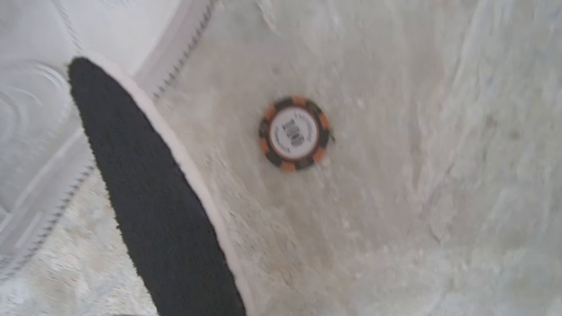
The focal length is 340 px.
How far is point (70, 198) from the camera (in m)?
0.210
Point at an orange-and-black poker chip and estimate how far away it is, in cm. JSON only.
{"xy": [294, 126], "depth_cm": 19.4}
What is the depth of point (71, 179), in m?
0.203
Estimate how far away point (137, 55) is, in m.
0.176
